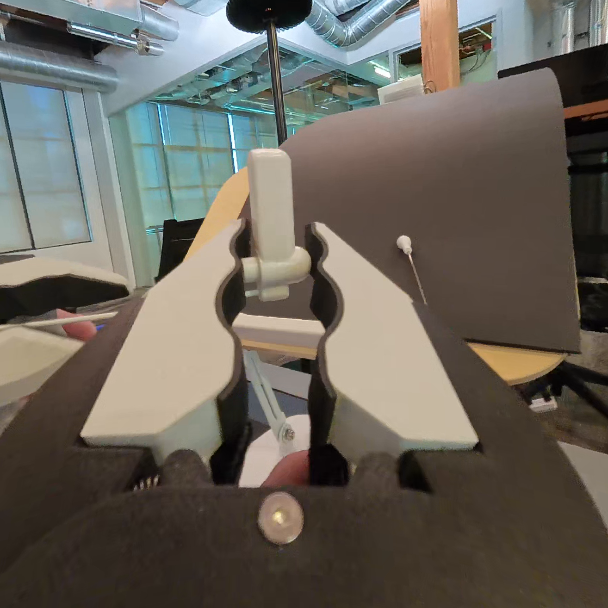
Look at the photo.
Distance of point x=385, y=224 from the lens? 31 centimeters
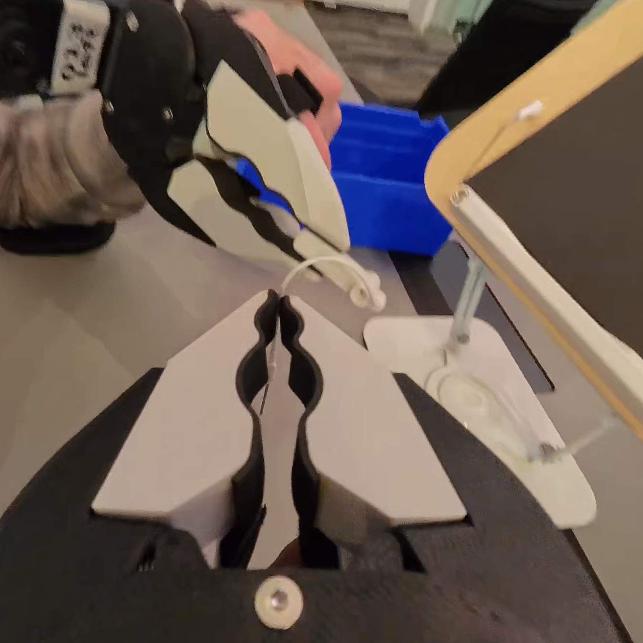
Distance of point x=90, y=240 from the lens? 41 centimeters
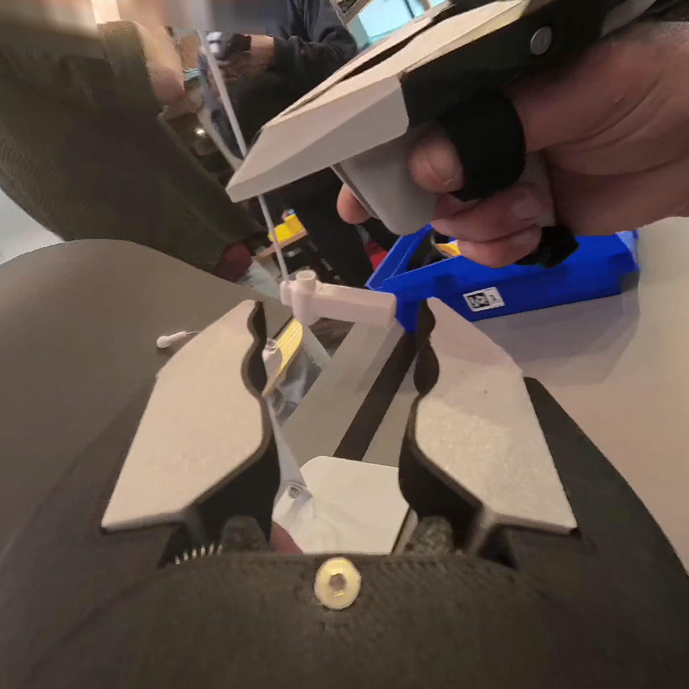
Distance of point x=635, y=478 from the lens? 24 centimeters
